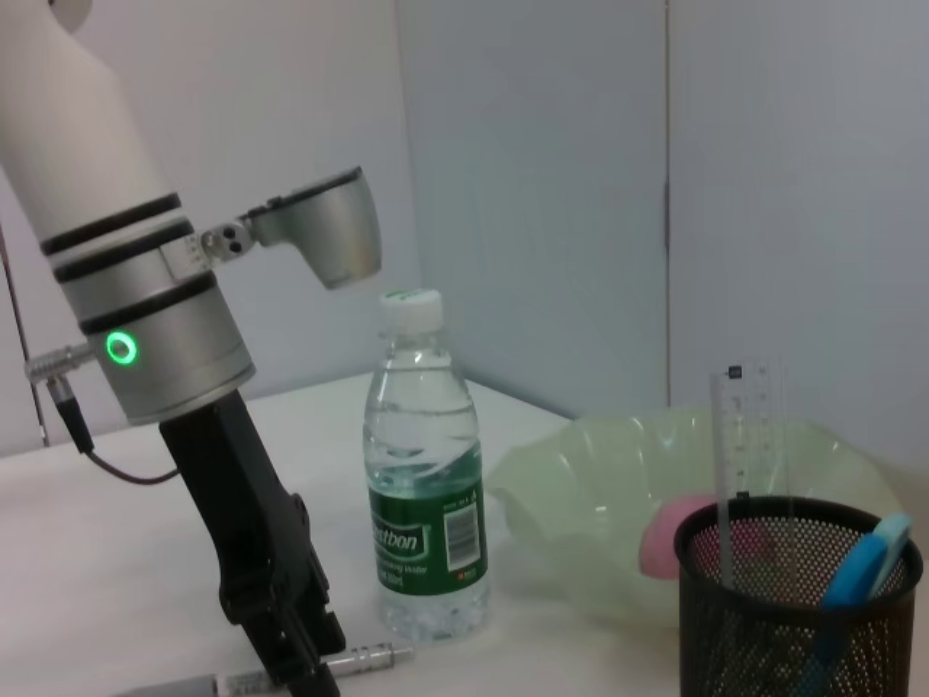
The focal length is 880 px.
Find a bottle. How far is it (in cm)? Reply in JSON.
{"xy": [421, 417], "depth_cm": 42.1}
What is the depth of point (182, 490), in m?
0.67
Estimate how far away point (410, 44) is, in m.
0.87
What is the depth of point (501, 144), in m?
0.77
